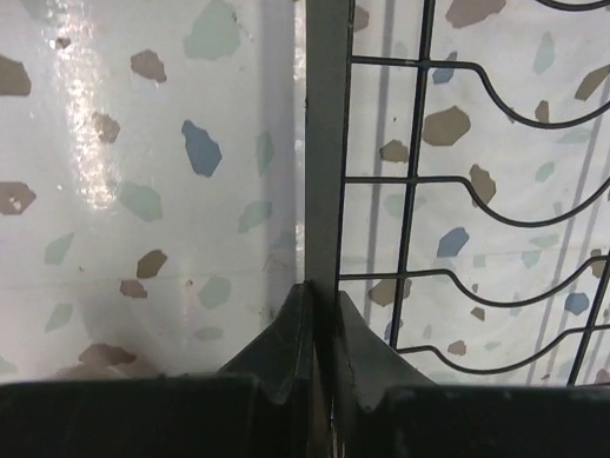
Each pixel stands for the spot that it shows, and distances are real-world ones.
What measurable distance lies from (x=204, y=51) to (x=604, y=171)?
0.17 m

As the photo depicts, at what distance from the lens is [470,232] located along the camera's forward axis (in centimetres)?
19.1

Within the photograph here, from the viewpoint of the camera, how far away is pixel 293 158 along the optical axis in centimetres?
16.6

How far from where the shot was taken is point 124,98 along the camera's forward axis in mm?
150

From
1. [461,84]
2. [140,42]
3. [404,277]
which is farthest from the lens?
[404,277]

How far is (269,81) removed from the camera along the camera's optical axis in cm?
15.5

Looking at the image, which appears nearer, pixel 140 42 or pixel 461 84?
pixel 140 42

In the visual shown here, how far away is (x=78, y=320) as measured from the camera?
0.590ft

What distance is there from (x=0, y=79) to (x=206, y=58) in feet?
0.20

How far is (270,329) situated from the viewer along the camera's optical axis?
107mm

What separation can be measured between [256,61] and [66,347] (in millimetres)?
131

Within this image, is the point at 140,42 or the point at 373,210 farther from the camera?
the point at 373,210

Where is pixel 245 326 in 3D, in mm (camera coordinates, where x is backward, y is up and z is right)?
(-193, -41, -25)

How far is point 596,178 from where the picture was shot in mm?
190

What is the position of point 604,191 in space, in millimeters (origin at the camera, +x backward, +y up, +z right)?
(-194, 16, 130)

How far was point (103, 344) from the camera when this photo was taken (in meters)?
0.19

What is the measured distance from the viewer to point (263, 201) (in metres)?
0.17

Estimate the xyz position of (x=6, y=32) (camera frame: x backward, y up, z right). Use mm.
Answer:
(-138, 57, -86)

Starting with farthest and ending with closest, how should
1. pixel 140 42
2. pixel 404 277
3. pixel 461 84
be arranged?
pixel 404 277
pixel 461 84
pixel 140 42

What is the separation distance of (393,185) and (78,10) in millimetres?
117

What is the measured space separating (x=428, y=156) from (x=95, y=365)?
156 mm

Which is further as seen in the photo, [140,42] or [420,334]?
[420,334]
